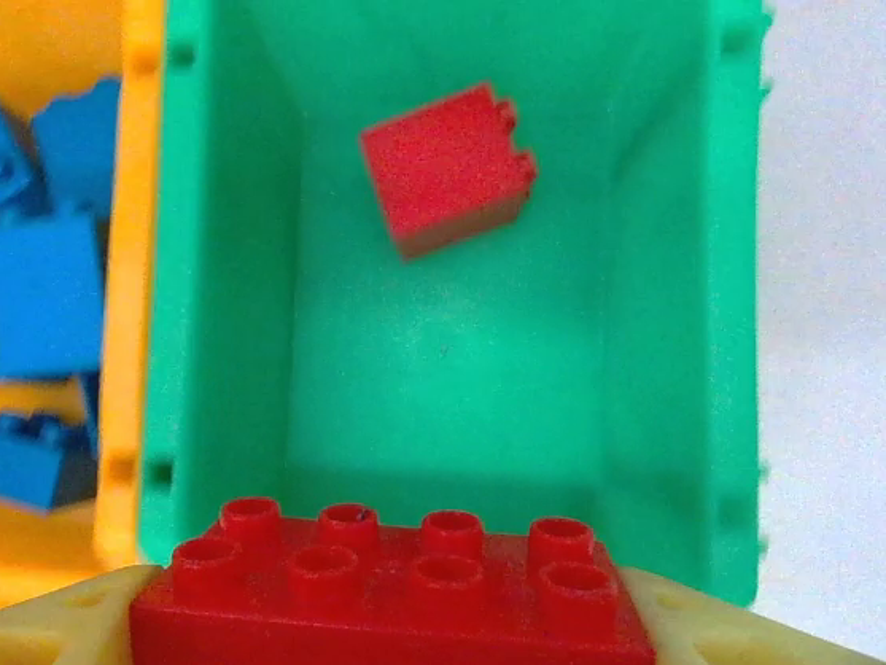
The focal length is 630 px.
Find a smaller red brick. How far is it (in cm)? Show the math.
Location: (444, 164)
Opposite edges: (377, 197), (513, 146)
Span in pixels = √((513 - 377)² + (197 - 146)²) = 145 px
True span ≈ 3.9 cm
Distance = focal length × true span / span in pixels = 630 × 3.9 / 145 = 16.9 cm
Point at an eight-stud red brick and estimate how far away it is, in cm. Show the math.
Location: (392, 627)
Opposite edges: (130, 622), (653, 649)
Span in pixels = √((653 - 130)² + (649 - 622)²) = 524 px
True span ≈ 6.2 cm
Distance = focal length × true span / span in pixels = 630 × 6.2 / 524 = 7.5 cm
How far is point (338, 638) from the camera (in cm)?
7.2
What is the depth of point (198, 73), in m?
0.131
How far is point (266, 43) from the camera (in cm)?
16.6
